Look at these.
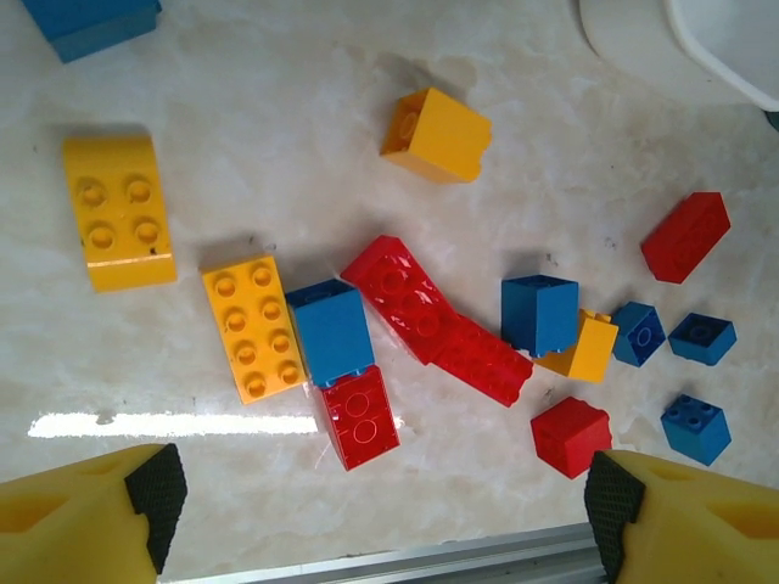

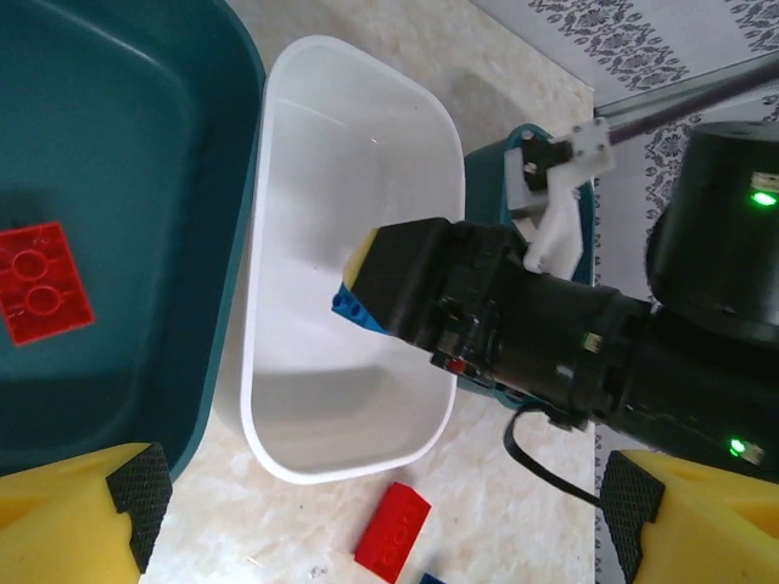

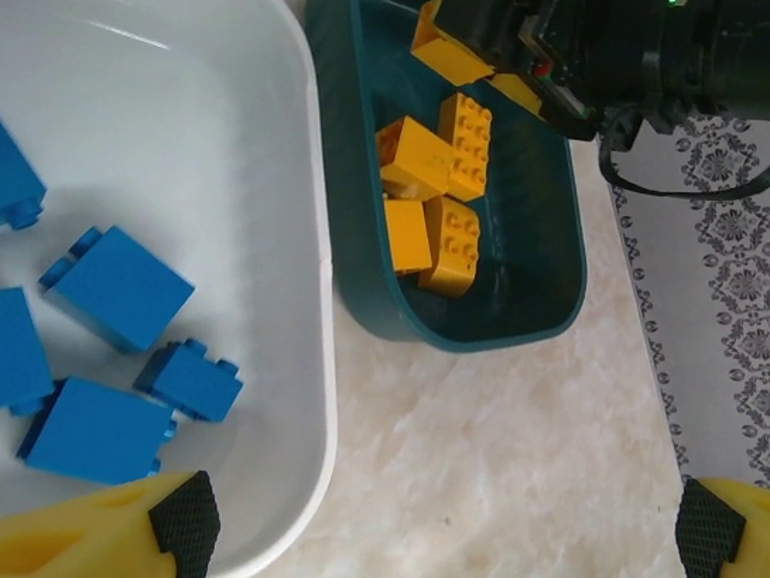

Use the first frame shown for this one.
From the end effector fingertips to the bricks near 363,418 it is 15.1 centimeters.
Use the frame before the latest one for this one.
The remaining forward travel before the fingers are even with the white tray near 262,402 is 17.2 centimeters.
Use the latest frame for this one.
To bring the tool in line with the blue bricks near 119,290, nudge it left.
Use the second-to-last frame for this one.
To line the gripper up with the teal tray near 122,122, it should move 13.9 centimeters left and 4.4 centimeters up.
